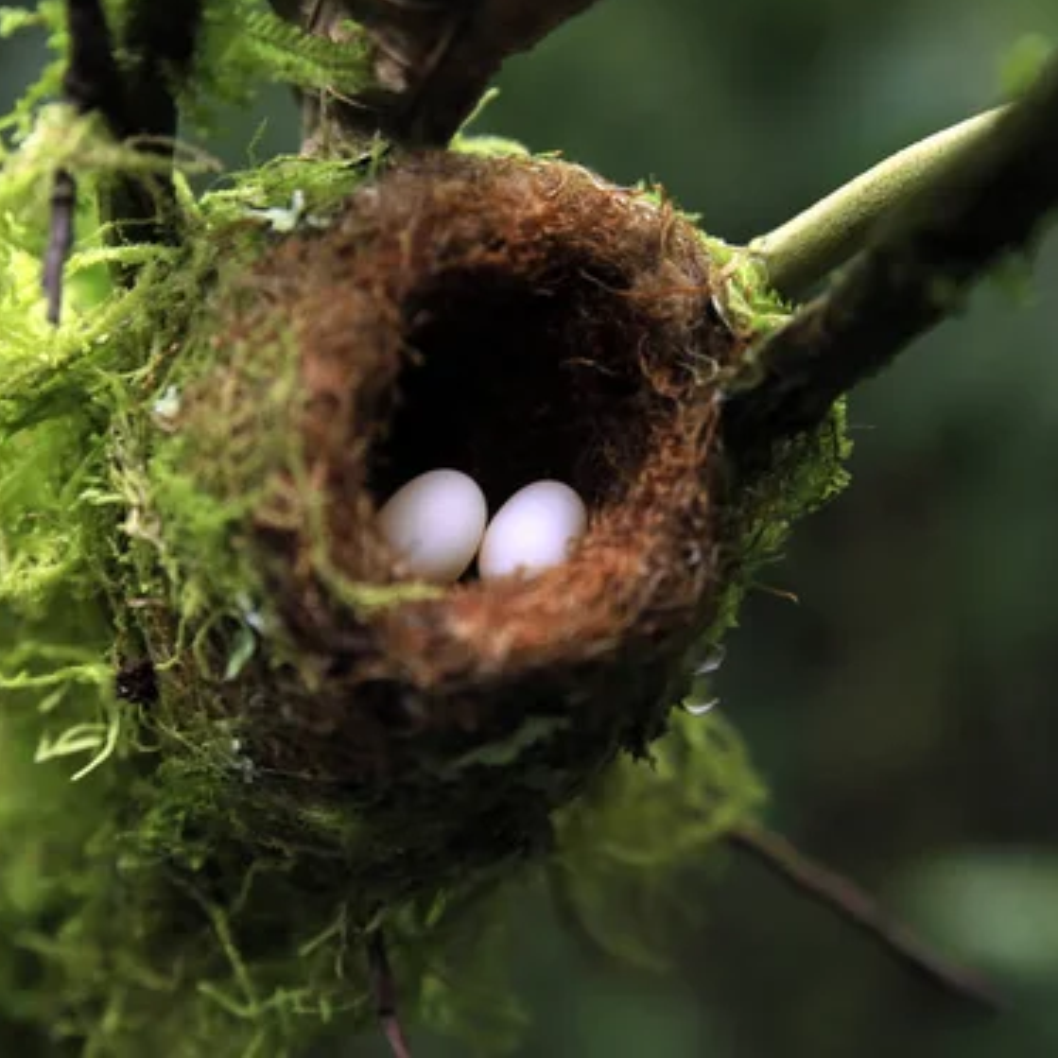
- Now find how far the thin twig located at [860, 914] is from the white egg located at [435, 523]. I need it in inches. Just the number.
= 3.6
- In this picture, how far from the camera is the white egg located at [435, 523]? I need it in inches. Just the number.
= 8.7
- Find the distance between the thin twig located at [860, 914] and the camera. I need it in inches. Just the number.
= 11.2
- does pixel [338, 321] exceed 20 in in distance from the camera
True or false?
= false
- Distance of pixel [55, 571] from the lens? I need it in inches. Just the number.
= 9.0
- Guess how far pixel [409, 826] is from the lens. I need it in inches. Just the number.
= 8.4
